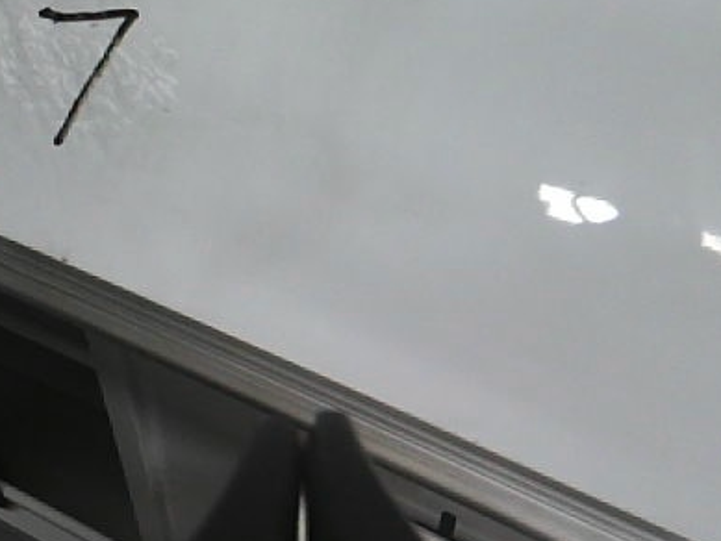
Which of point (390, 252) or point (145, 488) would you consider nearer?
point (390, 252)

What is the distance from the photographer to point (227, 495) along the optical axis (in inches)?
3.59

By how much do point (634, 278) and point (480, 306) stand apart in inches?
1.86

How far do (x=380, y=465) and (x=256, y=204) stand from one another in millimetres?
99

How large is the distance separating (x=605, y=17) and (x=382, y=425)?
0.484 ft

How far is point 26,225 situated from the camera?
1.135 ft

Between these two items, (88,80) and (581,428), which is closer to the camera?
(581,428)

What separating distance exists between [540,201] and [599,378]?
0.189 feet

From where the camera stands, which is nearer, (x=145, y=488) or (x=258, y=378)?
(x=258, y=378)

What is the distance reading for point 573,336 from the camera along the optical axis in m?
0.287

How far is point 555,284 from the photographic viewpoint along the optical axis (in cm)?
28.7

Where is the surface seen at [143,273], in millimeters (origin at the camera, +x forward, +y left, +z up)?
(333, 80, -1)

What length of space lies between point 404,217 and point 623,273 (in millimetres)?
70

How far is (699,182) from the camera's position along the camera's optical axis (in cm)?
27.0

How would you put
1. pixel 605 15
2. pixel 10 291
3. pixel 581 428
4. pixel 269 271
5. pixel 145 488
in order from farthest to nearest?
pixel 145 488 → pixel 10 291 → pixel 269 271 → pixel 581 428 → pixel 605 15

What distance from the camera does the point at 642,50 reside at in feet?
0.883

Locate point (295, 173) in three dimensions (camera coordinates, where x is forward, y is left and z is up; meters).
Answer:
(0.309, 0.022, 0.033)

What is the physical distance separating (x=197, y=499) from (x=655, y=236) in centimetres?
35.3

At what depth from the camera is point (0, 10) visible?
34.0 cm

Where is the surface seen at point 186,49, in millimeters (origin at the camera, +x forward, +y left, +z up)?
(317, 62, 79)

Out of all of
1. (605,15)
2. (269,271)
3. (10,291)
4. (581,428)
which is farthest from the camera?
(10,291)

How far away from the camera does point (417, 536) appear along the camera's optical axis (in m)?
0.086

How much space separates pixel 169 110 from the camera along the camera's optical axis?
322mm
